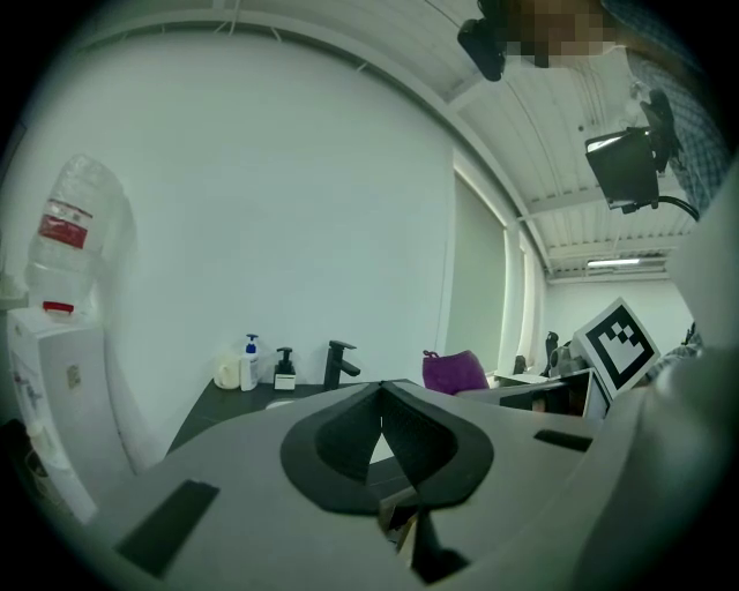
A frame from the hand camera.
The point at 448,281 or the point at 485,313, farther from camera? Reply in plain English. Of the point at 448,281 and the point at 485,313, the camera is farther from the point at 485,313.
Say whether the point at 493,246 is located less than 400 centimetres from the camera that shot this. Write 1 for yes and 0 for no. 1
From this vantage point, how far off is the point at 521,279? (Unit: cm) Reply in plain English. The distance from the camera to the point at 521,279 is 206 centimetres.
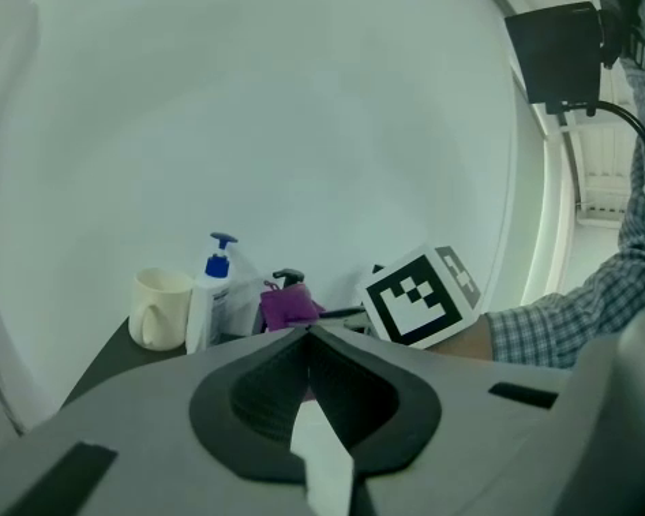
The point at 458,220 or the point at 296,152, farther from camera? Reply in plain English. Of the point at 458,220 and the point at 296,152, the camera is farther from the point at 458,220.
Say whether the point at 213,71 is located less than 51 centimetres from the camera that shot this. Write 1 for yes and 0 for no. 1
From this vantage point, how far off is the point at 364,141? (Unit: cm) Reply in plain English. The distance from the camera to the point at 364,141 is 35 centimetres.
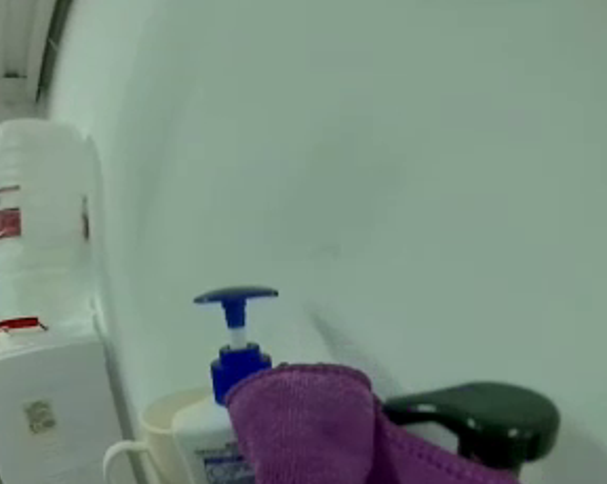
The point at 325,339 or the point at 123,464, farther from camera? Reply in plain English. Of the point at 325,339 and the point at 123,464, the camera is farther from the point at 123,464.
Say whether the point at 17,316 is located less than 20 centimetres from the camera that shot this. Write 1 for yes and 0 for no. 0
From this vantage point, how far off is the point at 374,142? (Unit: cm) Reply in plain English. The distance from the camera to the point at 374,142 is 15 centimetres.
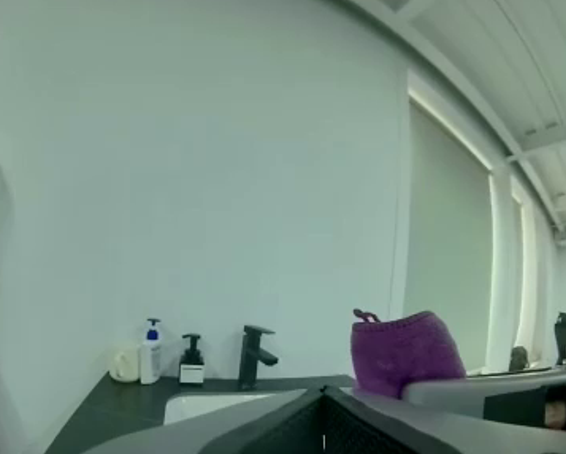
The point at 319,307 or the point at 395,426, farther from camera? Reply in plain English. Of the point at 319,307 and the point at 395,426, the camera is farther from the point at 319,307.
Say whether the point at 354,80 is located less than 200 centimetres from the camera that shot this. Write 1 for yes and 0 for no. 1
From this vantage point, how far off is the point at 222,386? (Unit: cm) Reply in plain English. The distance from the camera to the point at 222,386 is 60 centimetres.
